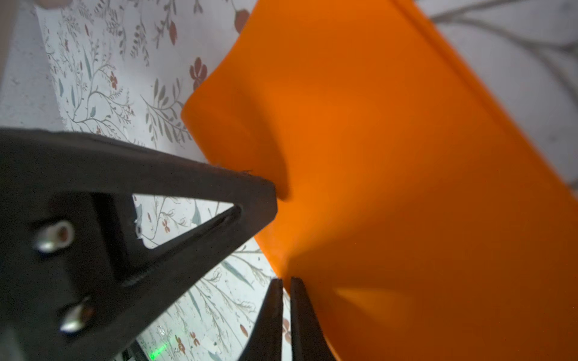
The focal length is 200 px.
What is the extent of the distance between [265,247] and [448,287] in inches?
2.82

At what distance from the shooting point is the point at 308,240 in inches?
3.35

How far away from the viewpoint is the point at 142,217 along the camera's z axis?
20.1cm

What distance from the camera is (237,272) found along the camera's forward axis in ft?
0.40

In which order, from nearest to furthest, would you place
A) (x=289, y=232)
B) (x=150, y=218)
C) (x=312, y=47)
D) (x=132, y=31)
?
1. (x=312, y=47)
2. (x=289, y=232)
3. (x=132, y=31)
4. (x=150, y=218)

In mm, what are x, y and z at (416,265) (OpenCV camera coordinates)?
(41, 27, 64)

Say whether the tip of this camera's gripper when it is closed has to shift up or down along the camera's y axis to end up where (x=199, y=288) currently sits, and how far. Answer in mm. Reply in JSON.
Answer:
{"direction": "down", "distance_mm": 33}

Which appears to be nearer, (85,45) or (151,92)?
(151,92)

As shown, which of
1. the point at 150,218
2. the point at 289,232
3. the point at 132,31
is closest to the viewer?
the point at 289,232

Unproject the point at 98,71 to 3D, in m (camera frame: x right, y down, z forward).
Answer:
(-0.181, -0.093, 0.192)

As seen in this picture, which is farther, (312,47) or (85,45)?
(85,45)

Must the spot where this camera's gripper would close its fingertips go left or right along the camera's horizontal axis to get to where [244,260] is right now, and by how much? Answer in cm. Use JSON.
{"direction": "left", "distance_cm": 2.4}

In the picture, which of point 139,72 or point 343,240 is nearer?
point 343,240

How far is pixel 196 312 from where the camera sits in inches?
6.75

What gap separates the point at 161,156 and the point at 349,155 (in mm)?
60

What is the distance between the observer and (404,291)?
0.223 feet

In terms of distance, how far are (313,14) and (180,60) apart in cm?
8.6

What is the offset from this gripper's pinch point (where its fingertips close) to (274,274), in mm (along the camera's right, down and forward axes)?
(-6, -3, 10)

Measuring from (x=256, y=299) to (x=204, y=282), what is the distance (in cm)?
5.7

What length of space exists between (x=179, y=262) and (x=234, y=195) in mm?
26

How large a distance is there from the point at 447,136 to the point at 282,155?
54 mm

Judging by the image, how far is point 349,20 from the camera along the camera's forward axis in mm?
61

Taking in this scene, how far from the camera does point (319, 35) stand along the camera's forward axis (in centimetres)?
6.6

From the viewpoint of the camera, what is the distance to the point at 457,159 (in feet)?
0.17

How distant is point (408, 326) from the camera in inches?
2.74

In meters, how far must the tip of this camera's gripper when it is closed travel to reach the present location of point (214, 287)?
0.08

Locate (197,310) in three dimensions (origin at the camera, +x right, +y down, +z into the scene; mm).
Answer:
(-76, 106, 169)
